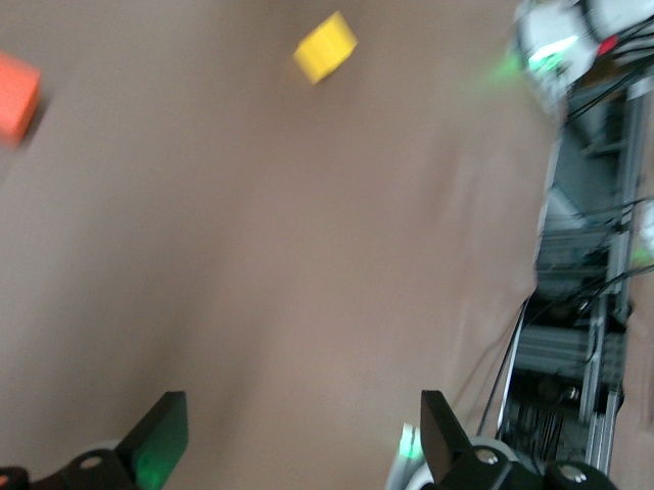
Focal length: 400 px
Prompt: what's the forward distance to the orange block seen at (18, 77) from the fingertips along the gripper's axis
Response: 178 mm

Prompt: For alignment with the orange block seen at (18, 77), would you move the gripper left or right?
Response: left

